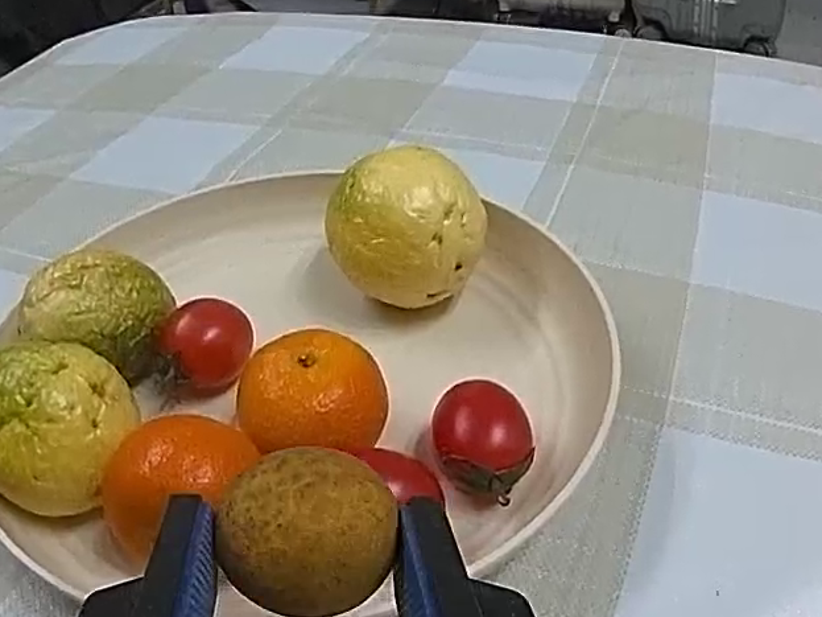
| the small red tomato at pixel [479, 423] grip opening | 3 centimetres |
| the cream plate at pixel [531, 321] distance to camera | 27 centimetres |
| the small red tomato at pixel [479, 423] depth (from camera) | 21 centimetres |
